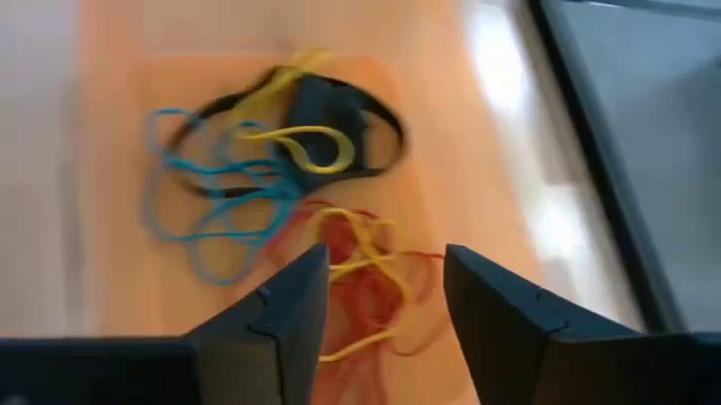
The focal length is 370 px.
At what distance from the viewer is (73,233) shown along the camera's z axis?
0.180 meters

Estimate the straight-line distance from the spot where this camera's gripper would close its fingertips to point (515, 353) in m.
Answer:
0.045

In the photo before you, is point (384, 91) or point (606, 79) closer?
point (384, 91)

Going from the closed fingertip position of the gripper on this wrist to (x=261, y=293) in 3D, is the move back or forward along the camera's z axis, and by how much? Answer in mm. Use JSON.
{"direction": "back", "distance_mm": 36}

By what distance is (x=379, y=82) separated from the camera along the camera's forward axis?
26.3 cm

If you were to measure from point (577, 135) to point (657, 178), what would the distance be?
1685 mm

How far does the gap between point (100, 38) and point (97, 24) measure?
1.0 centimetres

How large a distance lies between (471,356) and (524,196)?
218 millimetres

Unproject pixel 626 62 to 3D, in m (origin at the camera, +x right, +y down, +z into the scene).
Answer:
(1.299, -0.668, 1.762)

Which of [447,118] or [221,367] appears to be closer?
[221,367]

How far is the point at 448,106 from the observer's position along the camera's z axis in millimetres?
279

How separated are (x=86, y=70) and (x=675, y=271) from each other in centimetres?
192.2

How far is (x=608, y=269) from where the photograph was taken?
0.940 ft

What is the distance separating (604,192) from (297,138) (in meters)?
0.254

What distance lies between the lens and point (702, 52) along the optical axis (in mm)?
2029

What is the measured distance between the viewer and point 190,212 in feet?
0.652

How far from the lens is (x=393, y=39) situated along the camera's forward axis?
27.9 cm

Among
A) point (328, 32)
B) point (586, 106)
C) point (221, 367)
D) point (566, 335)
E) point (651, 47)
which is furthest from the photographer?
point (651, 47)

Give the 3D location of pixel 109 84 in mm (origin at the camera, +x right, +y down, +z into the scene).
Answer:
(-139, -65, 204)

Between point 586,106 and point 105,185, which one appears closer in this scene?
point 105,185

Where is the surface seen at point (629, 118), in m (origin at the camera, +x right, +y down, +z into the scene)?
(1.216, -0.366, 1.636)

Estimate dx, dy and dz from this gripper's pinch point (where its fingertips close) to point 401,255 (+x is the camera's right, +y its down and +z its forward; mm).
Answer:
(16, 17, 123)

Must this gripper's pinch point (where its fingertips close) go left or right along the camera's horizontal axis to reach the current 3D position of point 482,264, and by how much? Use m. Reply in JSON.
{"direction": "right", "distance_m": 0.020}

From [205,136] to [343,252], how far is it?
10.4 centimetres

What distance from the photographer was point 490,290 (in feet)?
0.259

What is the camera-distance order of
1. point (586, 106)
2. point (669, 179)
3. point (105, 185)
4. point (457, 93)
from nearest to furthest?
point (105, 185), point (457, 93), point (586, 106), point (669, 179)

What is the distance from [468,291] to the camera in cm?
9.0
